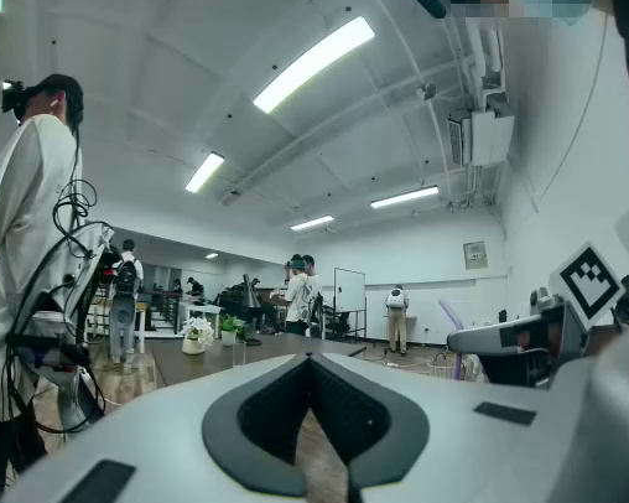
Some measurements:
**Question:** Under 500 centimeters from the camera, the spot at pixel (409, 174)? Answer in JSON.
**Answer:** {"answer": true}

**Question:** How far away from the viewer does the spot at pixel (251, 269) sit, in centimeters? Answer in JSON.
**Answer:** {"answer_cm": 573.0}

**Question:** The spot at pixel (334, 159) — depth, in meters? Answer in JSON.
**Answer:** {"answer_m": 3.128}

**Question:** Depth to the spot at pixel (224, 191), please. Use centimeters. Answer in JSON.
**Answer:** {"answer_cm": 398.9}

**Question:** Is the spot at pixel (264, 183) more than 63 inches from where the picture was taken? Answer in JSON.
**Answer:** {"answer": true}

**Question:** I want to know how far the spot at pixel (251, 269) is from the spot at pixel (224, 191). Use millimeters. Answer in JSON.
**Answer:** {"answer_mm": 2644}

